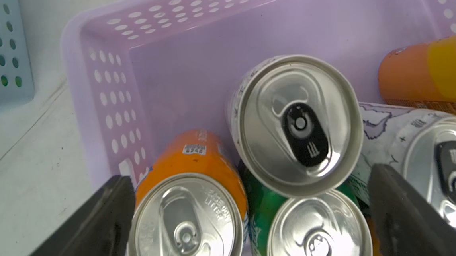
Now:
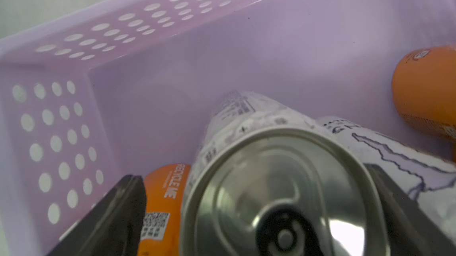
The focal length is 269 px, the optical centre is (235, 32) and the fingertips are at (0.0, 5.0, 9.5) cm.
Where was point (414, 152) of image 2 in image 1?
[388, 105]
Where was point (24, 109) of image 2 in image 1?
[95, 66]
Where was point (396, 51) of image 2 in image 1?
[382, 49]
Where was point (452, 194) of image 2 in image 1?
[408, 115]
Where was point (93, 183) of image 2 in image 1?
[135, 136]
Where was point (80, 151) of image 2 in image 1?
[126, 109]
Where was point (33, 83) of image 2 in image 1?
[98, 49]
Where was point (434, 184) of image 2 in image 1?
[397, 114]
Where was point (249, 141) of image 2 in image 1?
[277, 64]
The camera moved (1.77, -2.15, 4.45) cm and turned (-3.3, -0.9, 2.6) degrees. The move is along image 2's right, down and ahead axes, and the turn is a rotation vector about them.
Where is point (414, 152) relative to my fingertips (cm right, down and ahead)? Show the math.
In image 1: (388, 105)
Lens distortion: small
Corrected for the turn = (388, 105) rotated by (3.3, 0.9, -2.6) degrees = (394, 82)
Shift in y = 82 - 152 = -70 px
Pixels from centre = 82 - 32 = 50 px
Depth = (focal length · move down - pixels from centre · move ahead) / shift = (269 · (-2.15) - 50 · 4.45) / (-70) = (-578.35 - 222.5) / (-70) = -800.85 / (-70) = 11.4 cm
Right of the camera ≈ 7.6 cm
Down from the camera ≈ 4.8 cm
From the fingertips = (right, down, depth) - fingertips = (7.6, 4.8, 11.4) - (0.0, 5.0, 9.5) = (7.6, -0.2, 1.9) cm
Is that point where the fingertips would close? no
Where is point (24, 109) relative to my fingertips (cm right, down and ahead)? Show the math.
In image 1: (95, 66)
Lens distortion: small
Corrected for the turn = (95, 66) rotated by (3.3, 0.9, -2.6) degrees = (102, 56)
Shift in x = 102 - 24 = 78 px
Pixels from centre = 102 - 235 = -133 px
Depth = (focal length · move right - pixels from centre · move ahead) / shift = (269 · 1.77 - (-133) · 4.45) / 78 = (476.13 - (-591.85)) / 78 = 1067.98 / 78 = 13.7 cm
Right of the camera ≈ -10.8 cm
Down from the camera ≈ 3.7 cm
From the fingertips = (right, down, depth) - fingertips = (-10.8, 3.7, 13.7) - (0.0, 5.0, 9.5) = (-10.8, -1.3, 4.2) cm
Is that point where the fingertips would close? no
